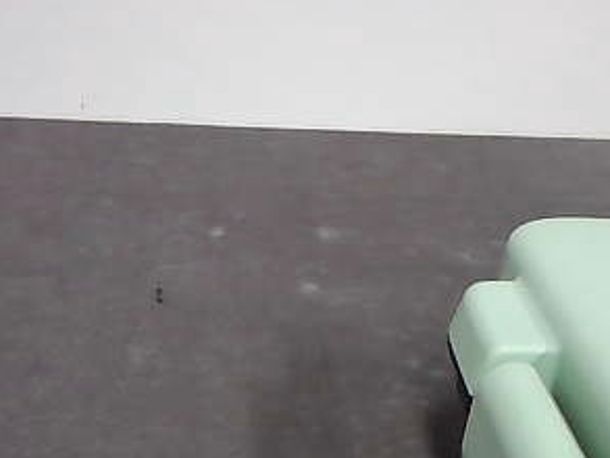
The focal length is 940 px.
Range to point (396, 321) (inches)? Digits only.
18.0
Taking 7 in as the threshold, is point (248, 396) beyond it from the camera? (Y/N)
Y
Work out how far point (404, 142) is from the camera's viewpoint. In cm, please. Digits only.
70.9
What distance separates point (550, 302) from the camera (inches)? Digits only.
11.8
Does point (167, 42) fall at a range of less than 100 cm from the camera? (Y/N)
Y
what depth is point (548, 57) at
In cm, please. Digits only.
72.1
